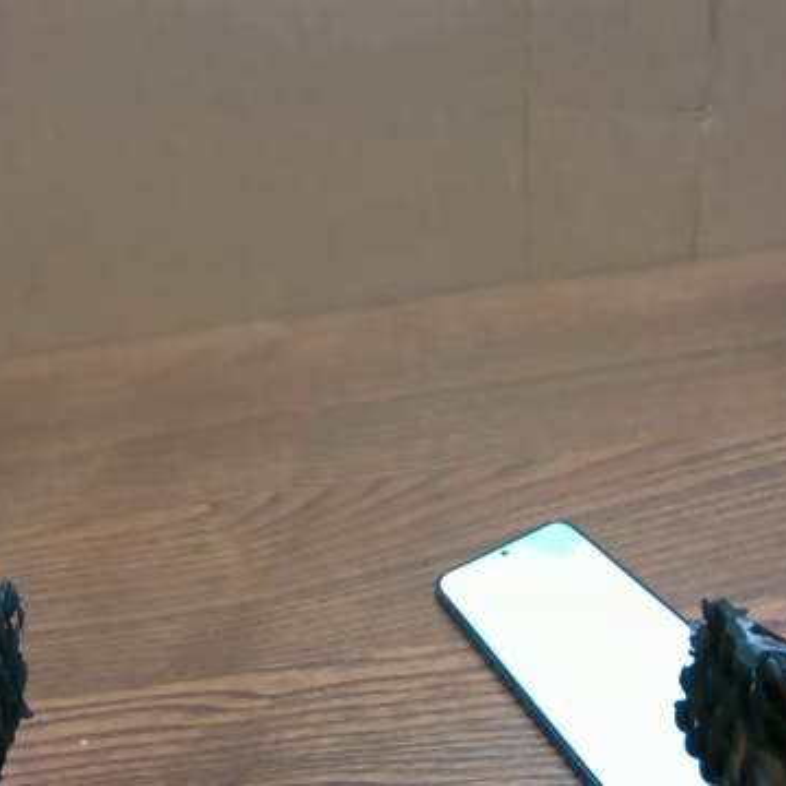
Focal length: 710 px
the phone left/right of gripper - right
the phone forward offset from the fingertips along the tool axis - 0.144 metres
